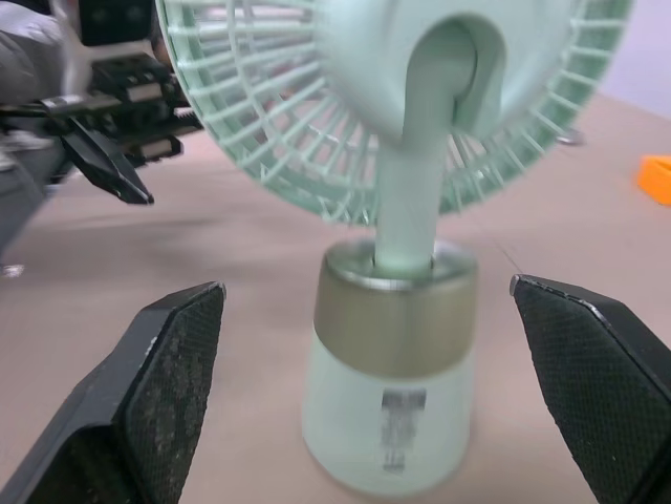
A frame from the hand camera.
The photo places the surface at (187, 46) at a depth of 11.1 cm.
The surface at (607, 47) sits 10.6 cm from the camera.
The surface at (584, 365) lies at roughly 7.3 cm from the camera.
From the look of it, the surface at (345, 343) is 14.5 cm from the camera.
